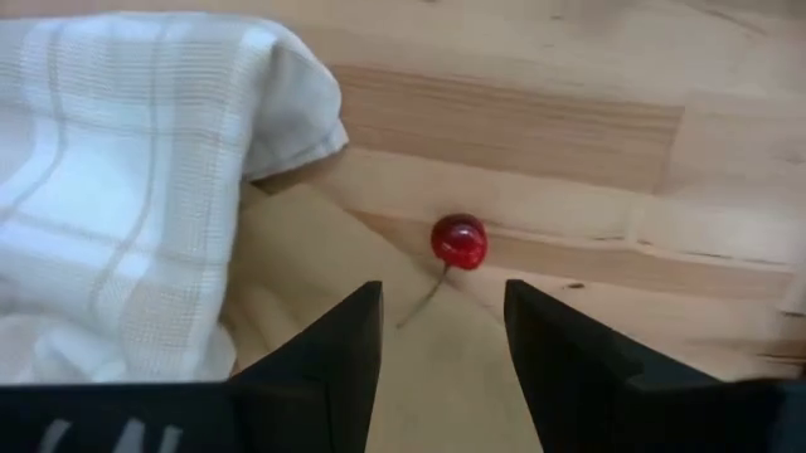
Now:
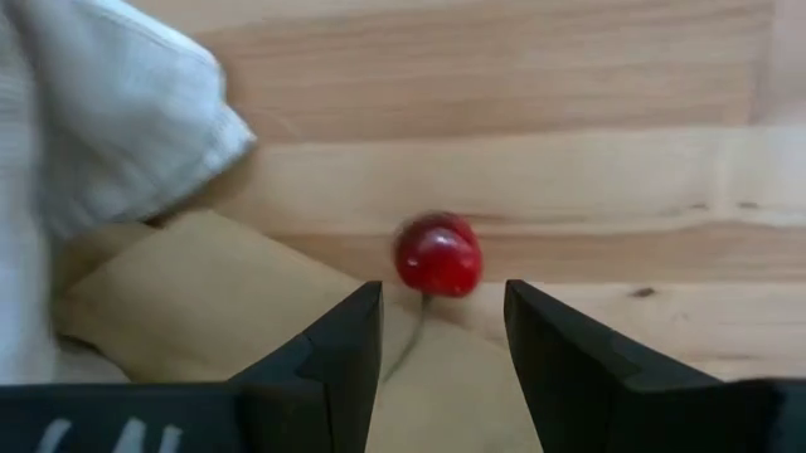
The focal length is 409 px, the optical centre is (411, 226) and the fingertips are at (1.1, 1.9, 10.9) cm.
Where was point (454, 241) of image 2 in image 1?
[473, 234]
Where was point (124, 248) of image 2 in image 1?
[252, 203]
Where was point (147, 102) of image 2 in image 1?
[301, 111]
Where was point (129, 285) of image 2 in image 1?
[260, 232]
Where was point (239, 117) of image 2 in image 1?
[343, 126]
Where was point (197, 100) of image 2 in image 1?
[326, 113]
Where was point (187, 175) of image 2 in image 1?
[297, 157]
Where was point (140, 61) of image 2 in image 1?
[307, 86]
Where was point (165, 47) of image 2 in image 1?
[321, 79]
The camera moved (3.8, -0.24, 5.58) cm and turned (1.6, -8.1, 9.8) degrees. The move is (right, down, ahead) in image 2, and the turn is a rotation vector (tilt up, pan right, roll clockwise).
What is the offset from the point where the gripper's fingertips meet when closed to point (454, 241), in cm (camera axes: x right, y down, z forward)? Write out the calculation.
Match in image 1: (473, 234)
Lens distortion: small
Without the rotation = (473, 234) rotated by (-1.6, 8.1, -9.8) degrees = (535, 230)
Parallax in x = 535 - 454 = 81 px
Pixels from centre = 535 - 411 = 124 px
Depth = (focal length * move right - pixels from centre * move ahead) / parallax = (409 * 3.8 - 124 * 5.58) / 81 = (1554.2 - 691.92) / 81 = 862.28 / 81 = 10.6 cm
Right of the camera = (x - centre x) * depth / focal length = (454 - 411) * 10.6 / 409 = 1.1 cm
Down from the camera = (y - centre y) * depth / focal length = (241 - 226) * 10.6 / 409 = 0.4 cm
From the fingertips = (right, down, depth) - fingertips = (1.1, 0.4, 10.6) - (1.1, 1.9, 10.9) = (0.0, -1.5, -0.3) cm
Would the fingertips close on that exact spot? maybe
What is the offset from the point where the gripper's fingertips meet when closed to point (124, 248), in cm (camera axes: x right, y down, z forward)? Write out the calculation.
Match in image 1: (252, 203)
Lens distortion: small
Without the rotation = (252, 203) rotated by (-1.6, 8.1, -9.8) degrees = (315, 237)
Parallax in x = 315 - 124 = 191 px
Pixels from centre = 315 - 411 = -96 px
Depth = (focal length * move right - pixels from centre * move ahead) / parallax = (409 * 3.8 - (-96) * 5.58) / 191 = (1554.2 - (-535.68)) / 191 = 2089.88 / 191 = 10.9 cm
Right of the camera ~ -7.8 cm
Down from the camera ~ 0.6 cm
From the fingertips = (right, down, depth) - fingertips = (-7.8, 0.6, 10.9) - (1.1, 1.9, 10.9) = (-8.9, -1.3, 0.0) cm
Would the fingertips close on that exact spot? no
